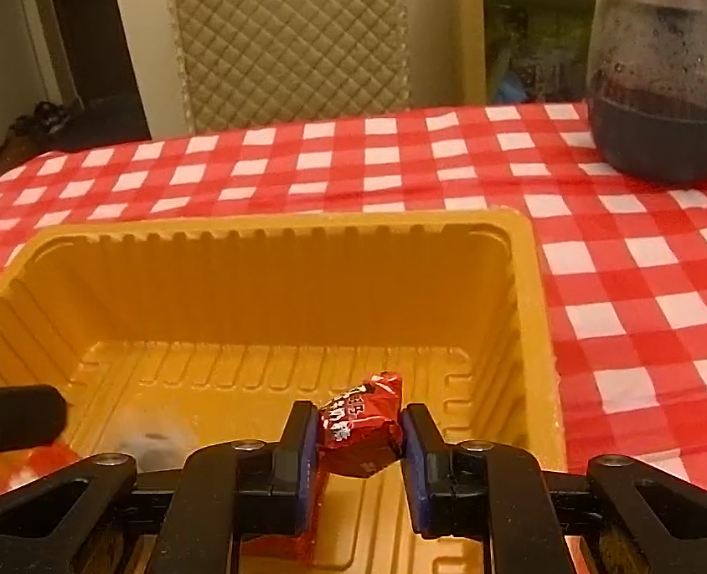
Q: Check if pixel (162, 255) is closer to camera than pixel (415, 0).
A: Yes
Q: Which is closest to the camera between pixel (680, 38) and pixel (381, 482)?
A: Pixel (381, 482)
Q: What's the distance from my viewpoint to pixel (673, 146) in mm?
A: 387 millimeters
Q: How far does the camera sit from pixel (561, 370) in mm?
A: 290 millimeters
Q: What's the distance to pixel (295, 171) from the camera position in mm?
A: 492 millimeters
